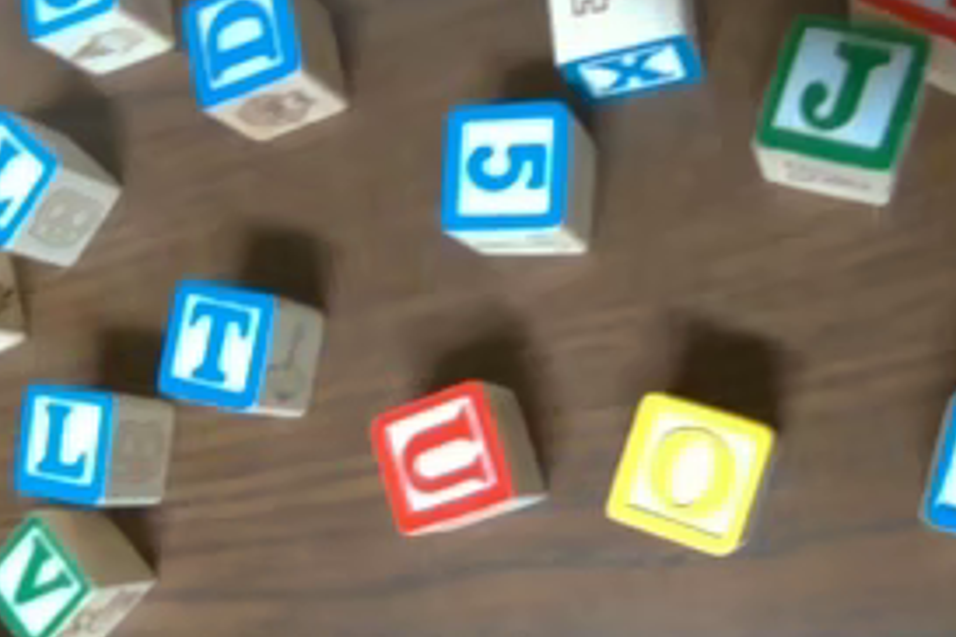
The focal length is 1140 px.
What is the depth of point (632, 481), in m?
0.256
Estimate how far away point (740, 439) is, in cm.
24.7
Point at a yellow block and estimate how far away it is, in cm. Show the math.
Pixel: (695, 460)
Edge pixels: (624, 452), (757, 496)
Apparent size = √((757 − 624)² + (496 − 452)²) = 140 px
True size ≈ 3.0 cm
Depth = focal length × true size / apparent size = 1140 × 3.0 / 140 = 24.4 cm
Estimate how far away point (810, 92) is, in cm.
24.3
